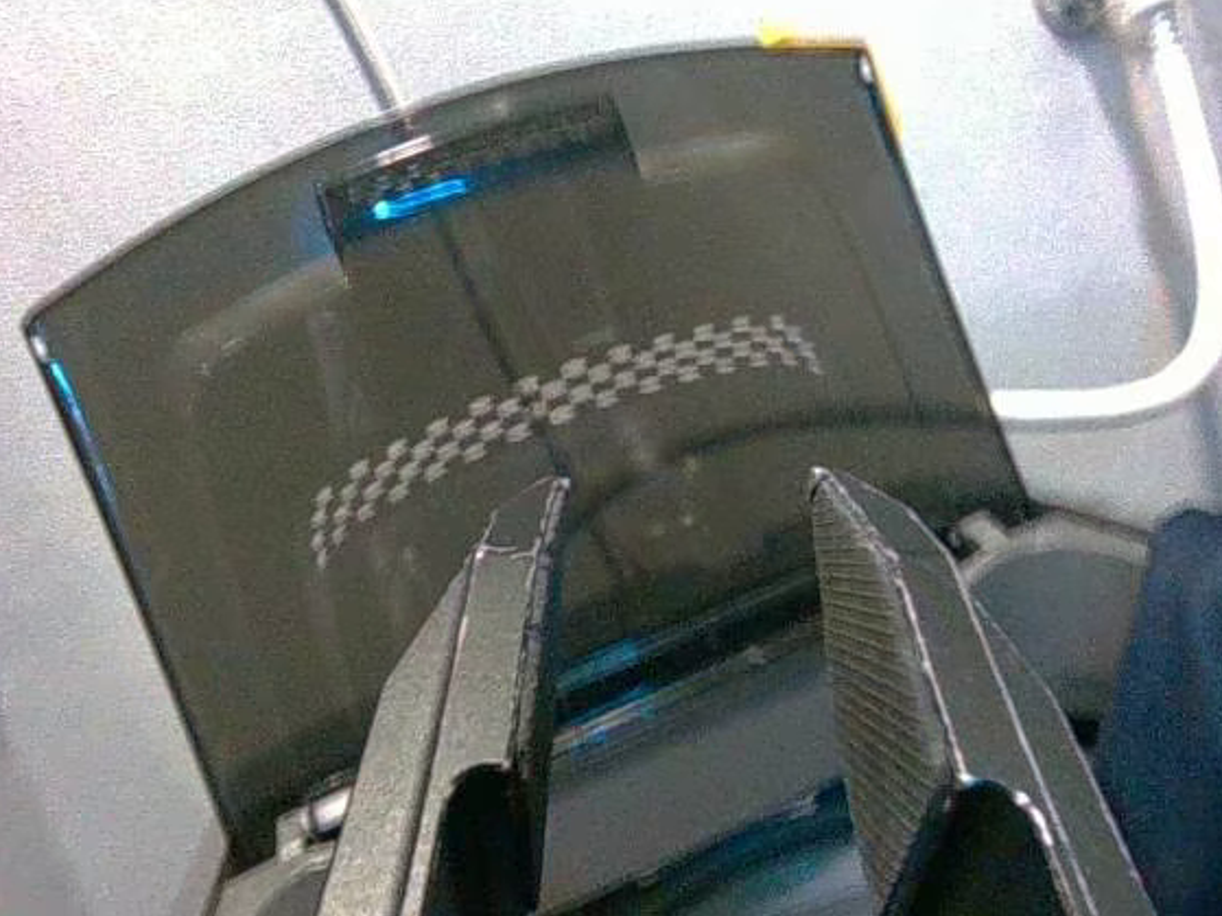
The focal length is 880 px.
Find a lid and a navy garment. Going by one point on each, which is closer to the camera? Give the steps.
Lid: pixel (645, 278), depth ≈ 43.1 cm
Navy garment: pixel (1185, 737), depth ≈ 29.3 cm
Compare the depths: 29.3 < 43.1
Answer: navy garment
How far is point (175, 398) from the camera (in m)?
0.402
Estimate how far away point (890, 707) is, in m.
0.078
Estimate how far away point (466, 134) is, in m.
0.421
